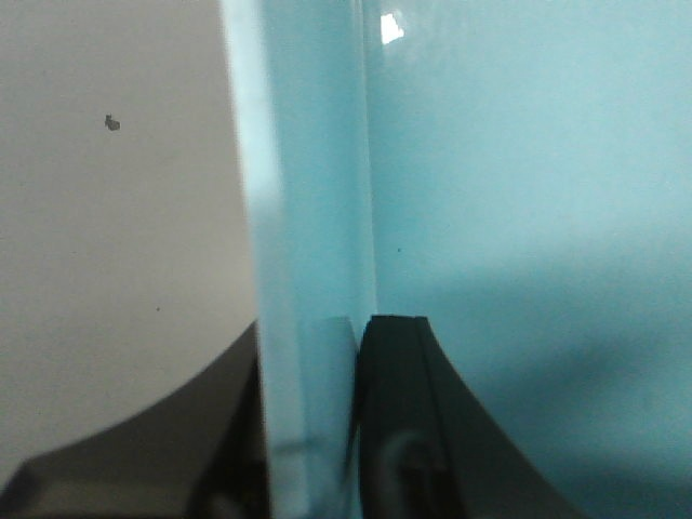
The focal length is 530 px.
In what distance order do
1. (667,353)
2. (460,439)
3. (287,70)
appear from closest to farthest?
(460,439) < (287,70) < (667,353)

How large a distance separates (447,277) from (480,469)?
0.385 ft

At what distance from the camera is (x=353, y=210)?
153 millimetres

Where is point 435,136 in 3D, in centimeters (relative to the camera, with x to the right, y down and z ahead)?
(3.3, -3.2, 17.3)

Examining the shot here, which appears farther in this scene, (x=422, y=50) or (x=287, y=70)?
(x=422, y=50)

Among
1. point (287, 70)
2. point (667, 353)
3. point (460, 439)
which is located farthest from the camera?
point (667, 353)

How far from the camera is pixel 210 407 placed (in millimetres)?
75

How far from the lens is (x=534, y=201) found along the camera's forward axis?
0.171 m

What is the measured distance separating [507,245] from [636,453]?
79 millimetres

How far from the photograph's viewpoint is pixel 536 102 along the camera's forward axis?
168mm

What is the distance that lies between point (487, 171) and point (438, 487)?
0.408 ft

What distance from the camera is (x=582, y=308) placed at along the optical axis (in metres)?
0.173

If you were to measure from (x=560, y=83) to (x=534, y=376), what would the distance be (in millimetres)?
96

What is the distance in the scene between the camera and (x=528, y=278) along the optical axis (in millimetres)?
174

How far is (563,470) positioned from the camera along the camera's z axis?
0.180m

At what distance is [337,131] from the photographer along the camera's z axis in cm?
13.8

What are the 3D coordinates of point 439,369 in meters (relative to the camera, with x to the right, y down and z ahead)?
(0.018, 0.023, 0.090)

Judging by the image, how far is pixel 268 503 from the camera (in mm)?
74

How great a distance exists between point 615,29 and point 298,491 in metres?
0.157

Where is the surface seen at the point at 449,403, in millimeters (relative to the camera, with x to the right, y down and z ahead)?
(17, 25, 80)

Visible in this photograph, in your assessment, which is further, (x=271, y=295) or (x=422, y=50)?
(x=422, y=50)

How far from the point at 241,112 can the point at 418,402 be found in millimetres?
50

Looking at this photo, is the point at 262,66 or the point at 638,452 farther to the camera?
the point at 638,452
